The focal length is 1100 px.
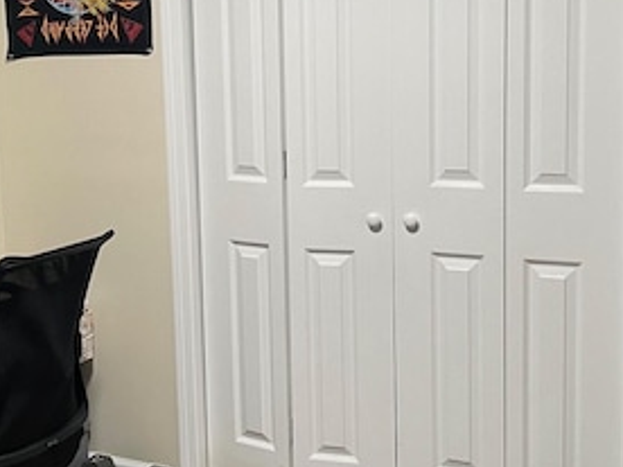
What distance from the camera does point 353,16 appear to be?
9.81ft

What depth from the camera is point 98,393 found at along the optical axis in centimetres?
354

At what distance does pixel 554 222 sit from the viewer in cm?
288

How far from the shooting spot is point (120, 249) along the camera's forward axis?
11.1ft

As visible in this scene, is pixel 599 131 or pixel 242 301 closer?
pixel 599 131

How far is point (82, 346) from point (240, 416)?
20.7 inches

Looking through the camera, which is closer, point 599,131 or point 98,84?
point 599,131

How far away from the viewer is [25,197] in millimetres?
3513

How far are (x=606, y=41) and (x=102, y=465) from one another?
1941 mm

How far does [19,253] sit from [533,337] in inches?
65.3

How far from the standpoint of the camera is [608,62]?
2.74 m

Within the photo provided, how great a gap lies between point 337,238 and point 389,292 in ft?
0.69

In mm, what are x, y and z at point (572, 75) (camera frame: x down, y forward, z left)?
(-398, 2785, -654)

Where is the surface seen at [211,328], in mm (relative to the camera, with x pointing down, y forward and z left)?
(290, 3386, 309)

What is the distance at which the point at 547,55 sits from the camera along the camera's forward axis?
280 centimetres

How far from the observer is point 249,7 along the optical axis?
3119mm

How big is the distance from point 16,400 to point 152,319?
0.81m

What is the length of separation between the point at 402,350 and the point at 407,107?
27.1 inches

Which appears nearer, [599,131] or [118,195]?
[599,131]

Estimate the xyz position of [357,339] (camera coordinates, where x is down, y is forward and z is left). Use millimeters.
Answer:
(302, 3176, -131)

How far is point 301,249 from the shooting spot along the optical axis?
3193 millimetres
